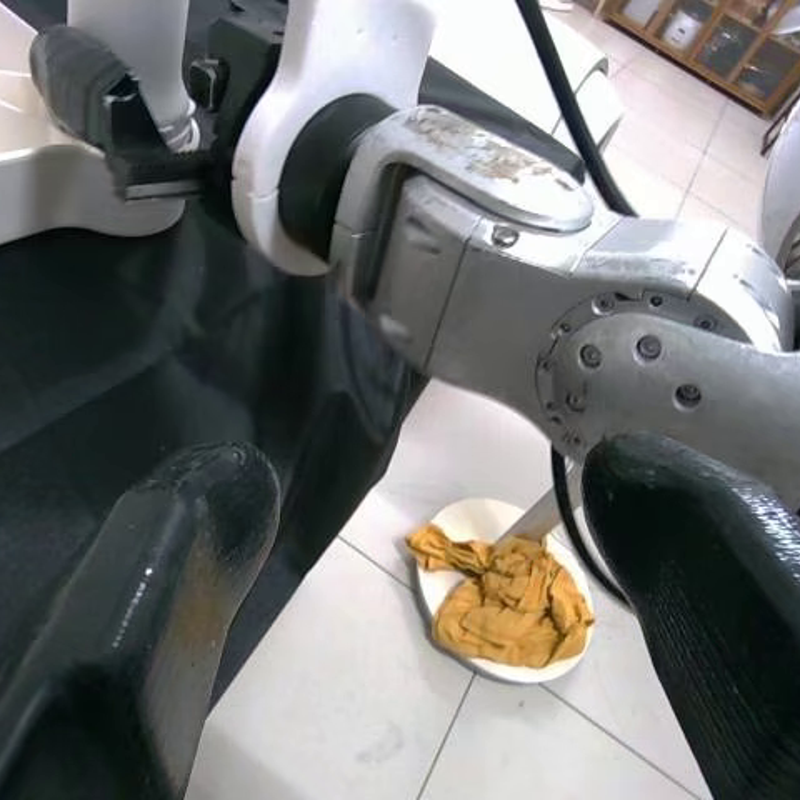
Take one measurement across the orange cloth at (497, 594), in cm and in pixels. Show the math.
Real span ≈ 15.2 cm
Edges: (488, 657), (506, 540)
Span in the image = sqrt((506 - 488)^2 + (657 - 540)^2) = 118 px
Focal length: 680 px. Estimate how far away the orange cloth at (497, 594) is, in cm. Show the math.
Distance = focal length * real span / span in the image = 680 * 15.2 / 118 = 87.6 cm
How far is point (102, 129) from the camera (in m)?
0.169
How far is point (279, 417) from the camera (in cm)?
23.7
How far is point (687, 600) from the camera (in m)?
0.074
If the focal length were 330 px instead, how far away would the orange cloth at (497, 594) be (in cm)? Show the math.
Distance = focal length * real span / span in the image = 330 * 15.2 / 118 = 42.5 cm
